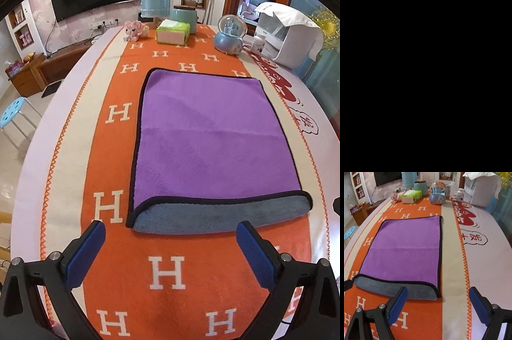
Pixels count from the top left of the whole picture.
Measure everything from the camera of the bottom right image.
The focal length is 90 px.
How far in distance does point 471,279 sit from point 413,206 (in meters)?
0.515

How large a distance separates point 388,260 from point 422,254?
11.7 centimetres

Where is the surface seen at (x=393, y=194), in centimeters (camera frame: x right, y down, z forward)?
(-27.3, -47.2, 53.7)

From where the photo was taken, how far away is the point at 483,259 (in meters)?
0.259

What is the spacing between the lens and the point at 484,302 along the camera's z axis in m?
0.067

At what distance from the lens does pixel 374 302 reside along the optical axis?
205 millimetres

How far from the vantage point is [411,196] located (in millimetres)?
491

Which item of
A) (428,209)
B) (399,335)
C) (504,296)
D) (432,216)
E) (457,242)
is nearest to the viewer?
(399,335)

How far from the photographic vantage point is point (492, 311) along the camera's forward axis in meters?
0.054

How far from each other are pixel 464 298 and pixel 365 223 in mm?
664

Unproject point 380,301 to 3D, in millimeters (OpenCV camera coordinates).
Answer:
(-139, 123, 208)

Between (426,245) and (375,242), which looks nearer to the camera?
(426,245)

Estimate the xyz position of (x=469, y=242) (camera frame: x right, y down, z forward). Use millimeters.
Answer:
(150, -54, 307)

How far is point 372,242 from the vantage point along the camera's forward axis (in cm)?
33.8

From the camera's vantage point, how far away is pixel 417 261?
0.268 metres

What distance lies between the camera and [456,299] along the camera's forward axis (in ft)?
0.656

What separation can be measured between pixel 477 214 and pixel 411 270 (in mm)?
485

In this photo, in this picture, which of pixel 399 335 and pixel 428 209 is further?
pixel 428 209

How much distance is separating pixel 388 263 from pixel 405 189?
0.724 meters

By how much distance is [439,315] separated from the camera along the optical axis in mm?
181

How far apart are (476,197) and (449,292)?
0.588 meters

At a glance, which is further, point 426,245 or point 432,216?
point 432,216

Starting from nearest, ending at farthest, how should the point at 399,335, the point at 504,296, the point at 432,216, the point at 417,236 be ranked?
the point at 399,335, the point at 504,296, the point at 417,236, the point at 432,216
